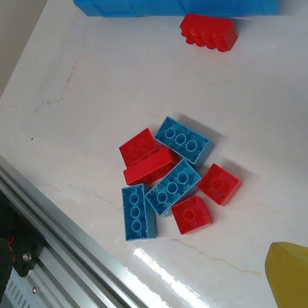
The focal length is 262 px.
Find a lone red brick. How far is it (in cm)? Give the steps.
Position in the image: (209, 30)
Edge pixels: (180, 29), (237, 36)
Apparent size = sqrt((237 - 180)^2 + (36 - 29)^2) = 57 px
Physical size: about 6.8 cm
Distance from the camera = focal length * physical size / apparent size = 262 * 6.8 / 57 = 31.3 cm
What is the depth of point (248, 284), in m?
0.248
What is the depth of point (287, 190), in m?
0.249
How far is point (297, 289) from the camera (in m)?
0.077
